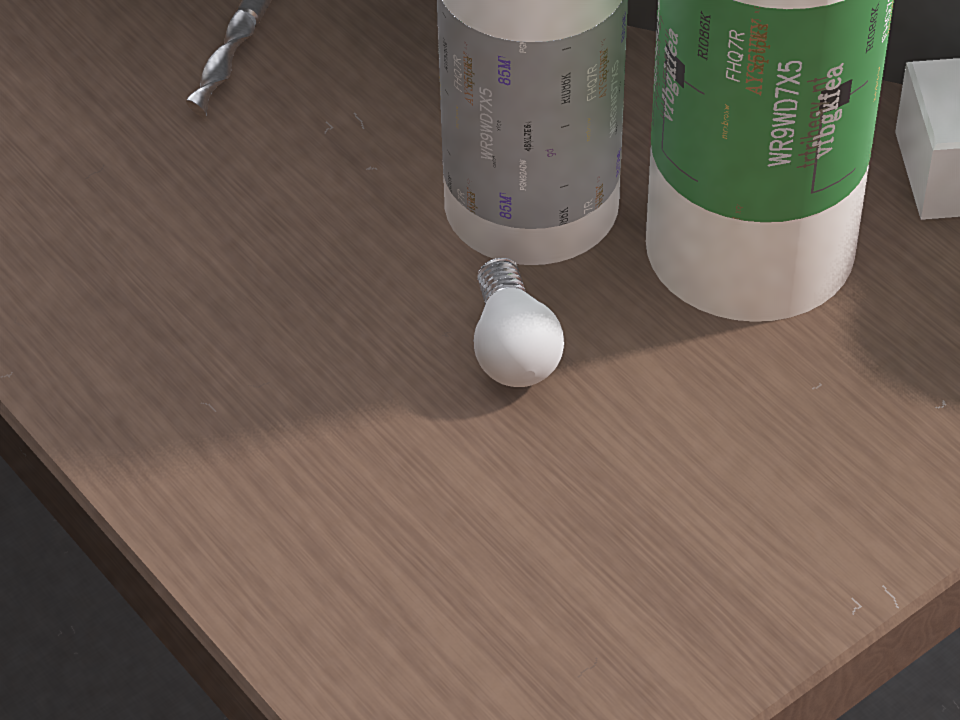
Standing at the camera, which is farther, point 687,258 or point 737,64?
point 687,258

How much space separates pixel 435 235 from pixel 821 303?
11.2 cm

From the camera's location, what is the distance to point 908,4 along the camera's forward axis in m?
0.726

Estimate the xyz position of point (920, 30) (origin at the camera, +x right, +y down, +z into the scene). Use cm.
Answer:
(13.1, -9.8, 73.1)

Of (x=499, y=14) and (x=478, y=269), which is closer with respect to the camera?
(x=499, y=14)

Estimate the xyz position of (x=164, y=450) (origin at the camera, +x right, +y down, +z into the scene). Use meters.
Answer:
(-0.085, 0.024, 0.660)

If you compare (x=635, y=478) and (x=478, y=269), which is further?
(x=478, y=269)

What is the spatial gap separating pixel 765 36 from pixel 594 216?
105mm

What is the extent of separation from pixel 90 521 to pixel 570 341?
141mm

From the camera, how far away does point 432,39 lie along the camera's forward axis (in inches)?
30.13

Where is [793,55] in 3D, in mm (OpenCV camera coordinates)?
(78, -76, 612)

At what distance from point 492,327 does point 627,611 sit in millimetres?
87

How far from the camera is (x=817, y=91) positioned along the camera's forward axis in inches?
24.51

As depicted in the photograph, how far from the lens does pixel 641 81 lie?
752 mm

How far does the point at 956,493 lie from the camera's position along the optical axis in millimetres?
647

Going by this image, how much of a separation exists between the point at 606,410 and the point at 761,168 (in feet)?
0.259

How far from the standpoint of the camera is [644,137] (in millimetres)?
736

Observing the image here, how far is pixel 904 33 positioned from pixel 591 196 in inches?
4.61

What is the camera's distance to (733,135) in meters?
0.635

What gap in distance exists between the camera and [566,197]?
0.684 meters

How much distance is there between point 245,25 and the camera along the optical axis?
2.503 ft
